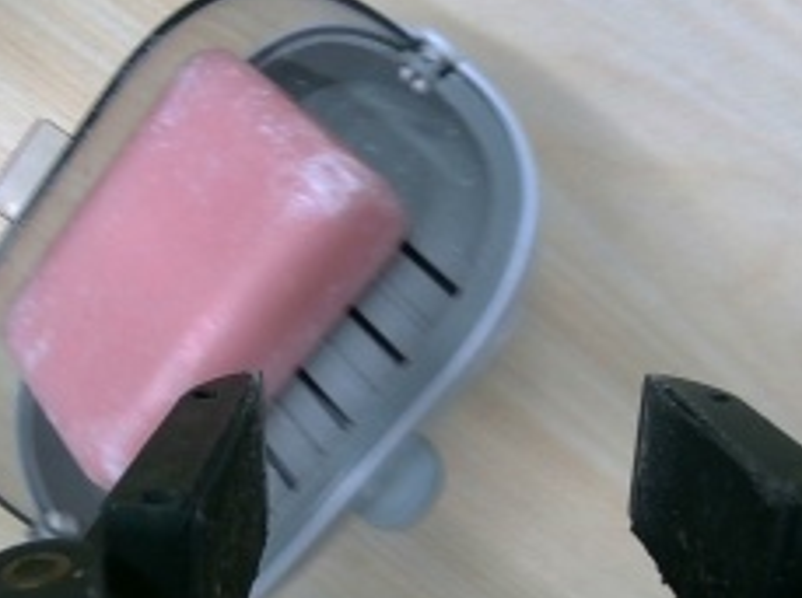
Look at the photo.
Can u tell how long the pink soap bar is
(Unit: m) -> I make the pink soap bar about 0.076 m.
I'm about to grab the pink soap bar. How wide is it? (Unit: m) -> roughly 0.053 m
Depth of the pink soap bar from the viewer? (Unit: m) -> 0.136 m from the camera.
